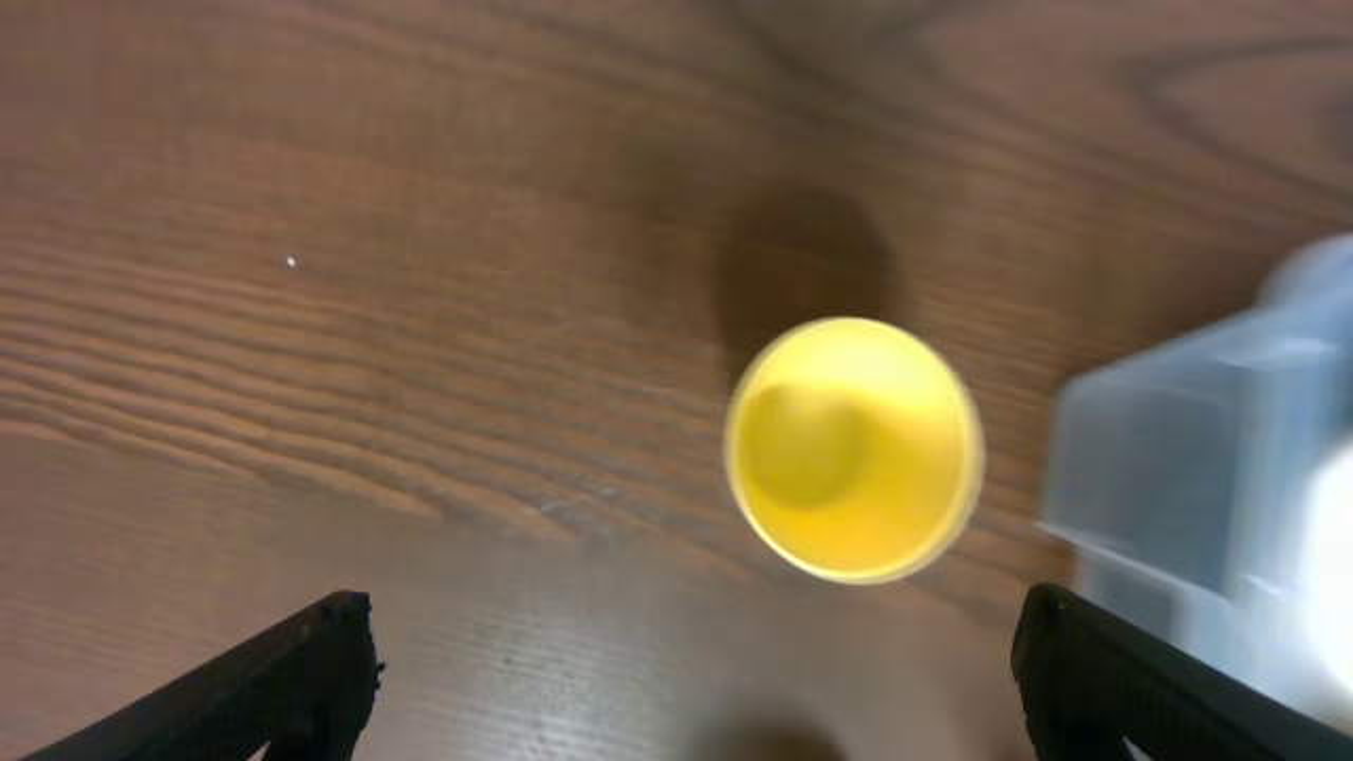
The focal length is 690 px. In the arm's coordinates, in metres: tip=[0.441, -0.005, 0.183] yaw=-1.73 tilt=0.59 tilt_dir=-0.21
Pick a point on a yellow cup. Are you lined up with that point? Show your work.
Yellow cup: pixel (853, 432)
Spot straight below the gripper: (662, 523)
Gap right in the image ≈ 0.078 m
Gap up in the image ≈ 0.039 m
Image right, in the arm's axes = (cos(yaw), sin(yaw)) = (cos(-1.73), sin(-1.73)) = (-0.159, -0.987)
Image up, in the arm's axes = (-sin(yaw), cos(yaw)) = (0.987, -0.159)
Move = gap right × image right + gap up × image up = 0.078 × (-0.159, -0.987) + 0.039 × (0.987, -0.159) = (0.026, -0.083) m
New position = tip + move = (0.441, -0.005) + (0.026, -0.083) = (0.467, -0.088) m
Length of the move = √(0.026² + (-0.083)²) = 0.087 m
Lined up (within 0.02 m)? 0.087 ≥ 0.02, so no
